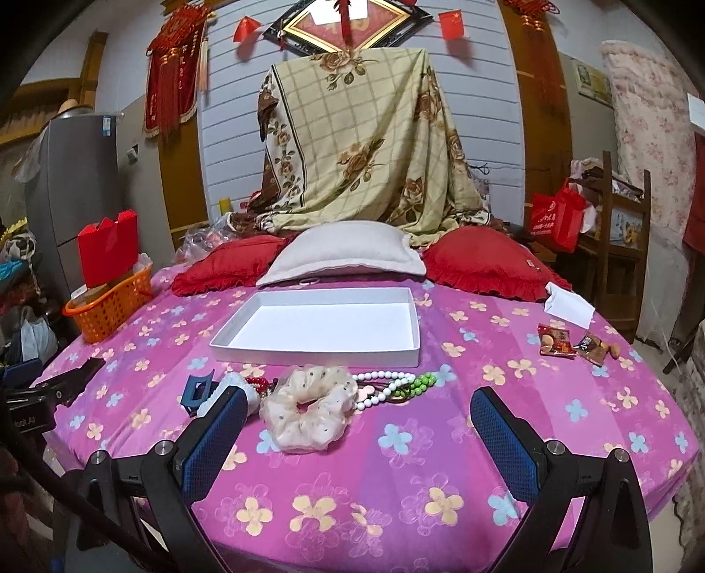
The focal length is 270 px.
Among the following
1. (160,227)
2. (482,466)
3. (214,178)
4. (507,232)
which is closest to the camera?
(482,466)

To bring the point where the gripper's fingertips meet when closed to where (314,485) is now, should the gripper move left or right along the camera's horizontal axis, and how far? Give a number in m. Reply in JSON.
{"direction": "left", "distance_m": 0.041}

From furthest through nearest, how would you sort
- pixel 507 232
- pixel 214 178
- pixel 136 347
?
1. pixel 214 178
2. pixel 507 232
3. pixel 136 347

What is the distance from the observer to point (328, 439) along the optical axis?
0.819 ft

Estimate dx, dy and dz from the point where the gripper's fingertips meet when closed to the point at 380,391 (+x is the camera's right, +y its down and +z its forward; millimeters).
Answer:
(32, 63, 208)

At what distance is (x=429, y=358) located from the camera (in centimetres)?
38.7

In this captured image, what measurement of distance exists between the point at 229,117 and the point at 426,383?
1587mm

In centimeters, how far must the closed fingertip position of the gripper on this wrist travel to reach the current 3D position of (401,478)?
16.3

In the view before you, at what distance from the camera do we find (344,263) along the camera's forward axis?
642 mm

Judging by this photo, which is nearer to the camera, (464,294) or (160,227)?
(464,294)

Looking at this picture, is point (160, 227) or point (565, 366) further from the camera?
point (160, 227)

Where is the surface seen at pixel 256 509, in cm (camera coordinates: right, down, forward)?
(-9.5, 18.8, 19.9)

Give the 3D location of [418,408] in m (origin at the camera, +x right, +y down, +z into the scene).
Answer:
(0.076, 0.115, 0.307)

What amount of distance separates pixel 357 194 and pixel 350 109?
0.410 metres

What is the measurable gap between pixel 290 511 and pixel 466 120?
1.527 metres

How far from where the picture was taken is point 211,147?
1163 millimetres

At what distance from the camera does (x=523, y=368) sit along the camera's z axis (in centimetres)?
34.1

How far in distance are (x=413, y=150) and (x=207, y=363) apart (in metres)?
1.094

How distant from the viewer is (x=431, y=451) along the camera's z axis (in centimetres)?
25.0

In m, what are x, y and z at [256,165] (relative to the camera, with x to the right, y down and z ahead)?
(-0.524, -0.786, 1.219)

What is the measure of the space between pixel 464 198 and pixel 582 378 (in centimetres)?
99.1

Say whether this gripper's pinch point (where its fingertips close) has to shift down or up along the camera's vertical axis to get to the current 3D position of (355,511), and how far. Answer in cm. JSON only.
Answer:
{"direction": "down", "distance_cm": 14.3}

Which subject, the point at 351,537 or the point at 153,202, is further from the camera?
the point at 153,202

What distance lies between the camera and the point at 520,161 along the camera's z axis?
1.059 meters

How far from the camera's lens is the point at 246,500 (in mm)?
206

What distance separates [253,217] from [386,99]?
2.651 ft

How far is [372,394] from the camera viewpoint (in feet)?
1.092
